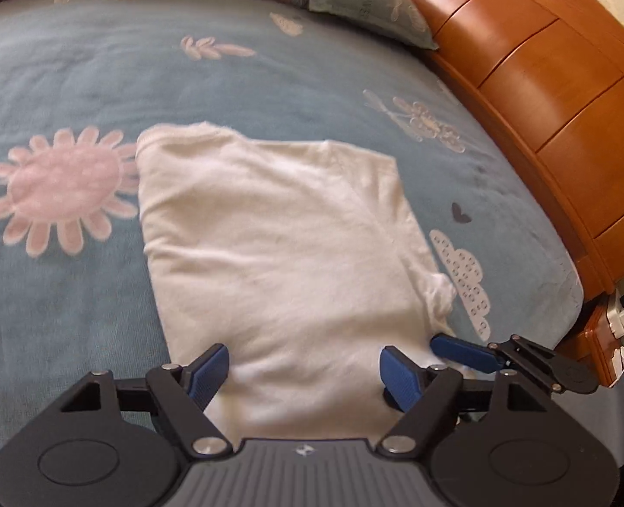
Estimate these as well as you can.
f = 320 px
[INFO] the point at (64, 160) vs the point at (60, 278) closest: The point at (60, 278)
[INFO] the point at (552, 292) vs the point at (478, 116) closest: The point at (552, 292)
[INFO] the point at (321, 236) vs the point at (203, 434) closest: The point at (203, 434)
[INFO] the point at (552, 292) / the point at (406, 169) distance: 12.9 inches
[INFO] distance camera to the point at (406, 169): 15.5 inches
